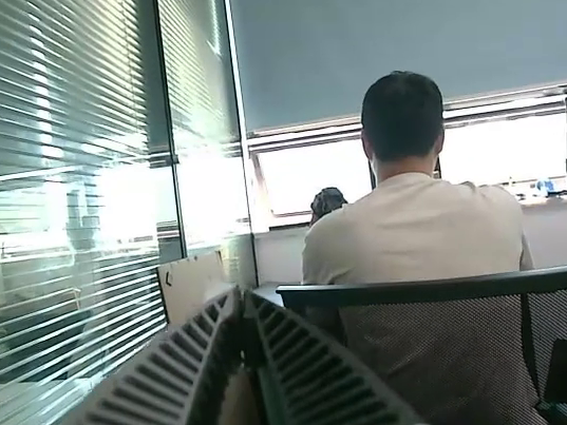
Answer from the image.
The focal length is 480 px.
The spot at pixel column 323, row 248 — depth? 87.4 centimeters
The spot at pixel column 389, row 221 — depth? 83.1 centimeters
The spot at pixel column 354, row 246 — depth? 83.6 centimeters
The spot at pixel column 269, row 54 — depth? 199.3 centimeters
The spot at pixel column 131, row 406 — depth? 8.8 centimeters
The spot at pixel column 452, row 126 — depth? 194.8 centimeters
